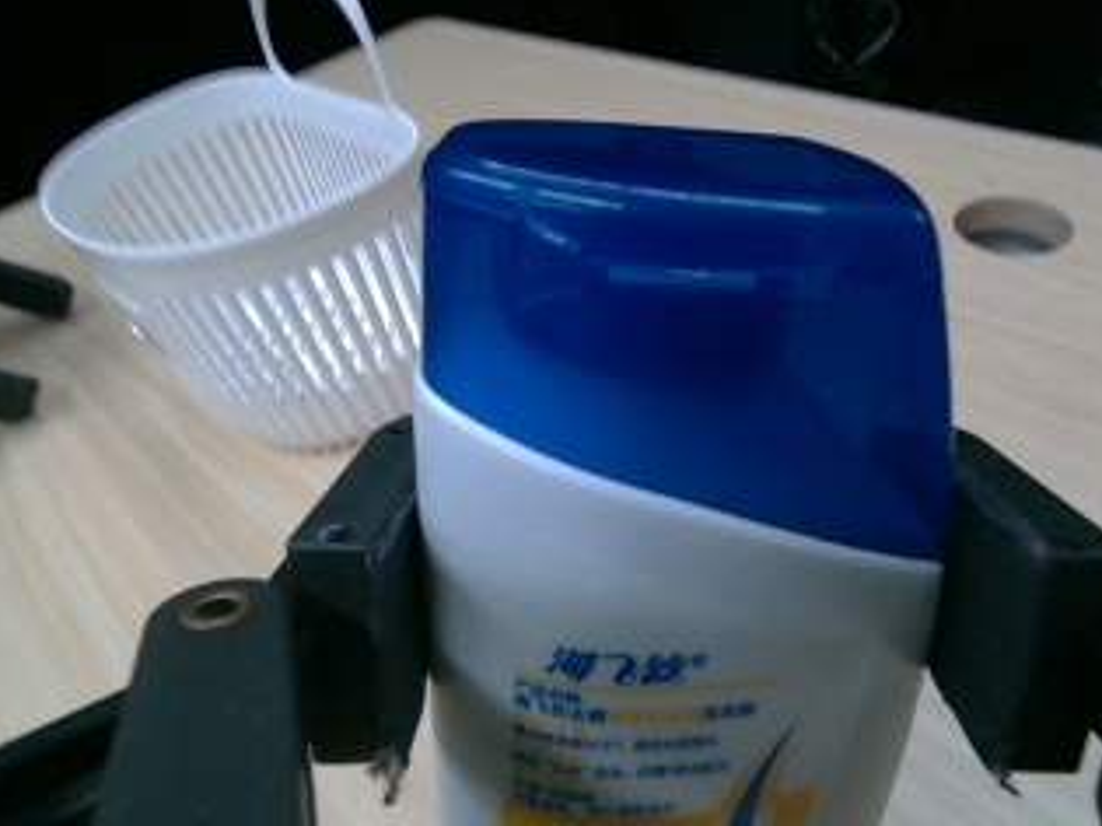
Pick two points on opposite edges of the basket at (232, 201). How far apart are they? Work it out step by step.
Real size ≈ 12.1 cm
Edge pixels: (158, 347), (414, 124)
Size in pixels = √((414 − 158)² + (347 − 124)²) = 340 px
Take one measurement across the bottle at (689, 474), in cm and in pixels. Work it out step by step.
Real size ≈ 5.1 cm
Edge pixels: (418, 474), (946, 474)
Size in pixels = 946 − 418 = 528 px
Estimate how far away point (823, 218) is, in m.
0.06
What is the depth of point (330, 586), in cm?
7.0
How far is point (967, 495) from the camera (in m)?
0.08
